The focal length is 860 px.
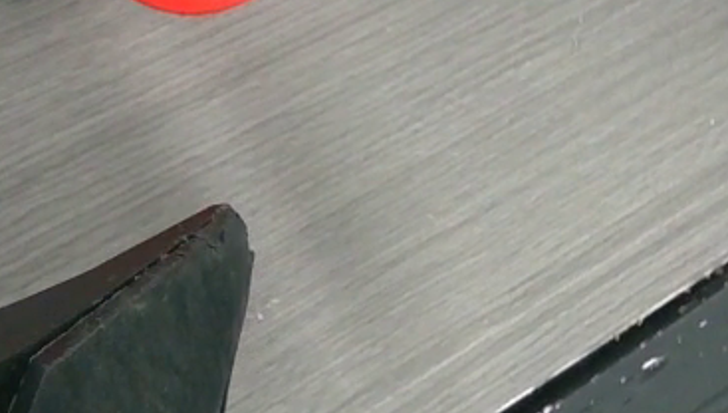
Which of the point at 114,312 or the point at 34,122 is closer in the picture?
the point at 114,312

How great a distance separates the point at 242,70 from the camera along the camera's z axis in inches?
12.99

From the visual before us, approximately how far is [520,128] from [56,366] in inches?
10.77

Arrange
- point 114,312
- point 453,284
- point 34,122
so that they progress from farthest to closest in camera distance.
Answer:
point 453,284
point 34,122
point 114,312

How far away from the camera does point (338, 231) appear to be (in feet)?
1.10

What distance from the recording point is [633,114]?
13.91 inches

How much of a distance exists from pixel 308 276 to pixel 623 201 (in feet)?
0.44

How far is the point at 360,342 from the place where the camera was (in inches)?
13.35

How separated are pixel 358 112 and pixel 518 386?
128 mm

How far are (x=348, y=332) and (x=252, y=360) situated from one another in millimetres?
36

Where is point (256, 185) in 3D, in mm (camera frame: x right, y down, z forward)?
(-38, -8, 332)

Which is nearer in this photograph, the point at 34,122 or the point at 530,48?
the point at 34,122

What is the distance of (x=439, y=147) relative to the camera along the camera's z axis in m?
0.34

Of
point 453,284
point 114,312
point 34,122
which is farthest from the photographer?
point 453,284

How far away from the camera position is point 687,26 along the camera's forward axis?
356 millimetres

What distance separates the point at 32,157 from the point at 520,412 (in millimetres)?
206

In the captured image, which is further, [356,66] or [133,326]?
[356,66]

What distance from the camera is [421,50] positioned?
33.9 centimetres

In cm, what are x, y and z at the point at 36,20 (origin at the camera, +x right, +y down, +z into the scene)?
(-11.2, -6.5, 32.0)

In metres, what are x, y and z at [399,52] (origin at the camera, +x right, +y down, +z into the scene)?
(0.015, -0.061, 0.338)

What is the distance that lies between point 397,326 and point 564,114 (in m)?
0.11

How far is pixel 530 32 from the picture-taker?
34.6 centimetres

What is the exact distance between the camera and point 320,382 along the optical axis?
337 mm
